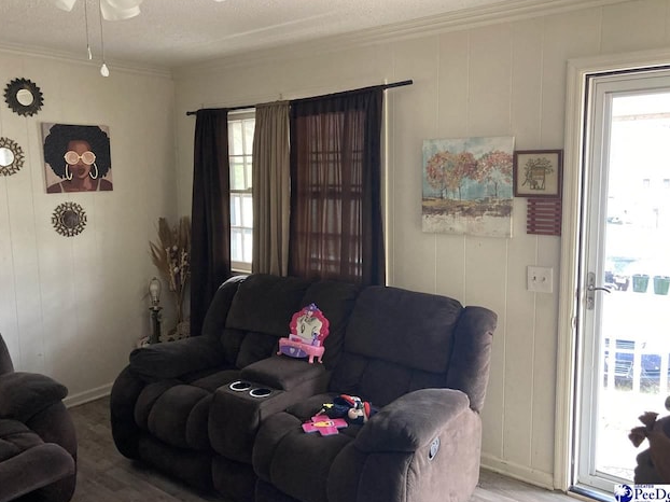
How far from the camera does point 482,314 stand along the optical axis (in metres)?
2.74

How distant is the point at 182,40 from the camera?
349cm

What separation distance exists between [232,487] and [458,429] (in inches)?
43.1

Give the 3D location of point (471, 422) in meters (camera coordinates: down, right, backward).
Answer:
(0.79, 0.63, -2.58)

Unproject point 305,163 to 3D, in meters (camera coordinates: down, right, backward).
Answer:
(-0.55, -0.19, -3.54)

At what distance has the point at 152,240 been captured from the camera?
4.41 m

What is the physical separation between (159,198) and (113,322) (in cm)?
101

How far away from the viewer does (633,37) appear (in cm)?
243

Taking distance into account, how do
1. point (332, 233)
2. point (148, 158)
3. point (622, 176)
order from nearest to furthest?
point (622, 176) < point (332, 233) < point (148, 158)

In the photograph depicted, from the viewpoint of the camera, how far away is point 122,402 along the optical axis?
305cm

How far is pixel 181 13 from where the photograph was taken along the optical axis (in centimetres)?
291

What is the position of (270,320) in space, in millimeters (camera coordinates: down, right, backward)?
(414, -381, -3341)

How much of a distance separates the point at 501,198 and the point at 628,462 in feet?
4.79

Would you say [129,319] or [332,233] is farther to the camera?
[129,319]

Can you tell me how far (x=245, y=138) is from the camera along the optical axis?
159 inches

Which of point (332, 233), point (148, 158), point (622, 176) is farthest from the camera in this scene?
point (148, 158)

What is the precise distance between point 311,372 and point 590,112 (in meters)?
1.87

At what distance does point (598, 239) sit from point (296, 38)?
208 cm

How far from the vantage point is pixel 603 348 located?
9.03ft

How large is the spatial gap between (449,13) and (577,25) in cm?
64

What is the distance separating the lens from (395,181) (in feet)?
10.7

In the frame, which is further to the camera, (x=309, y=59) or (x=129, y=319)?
(x=129, y=319)
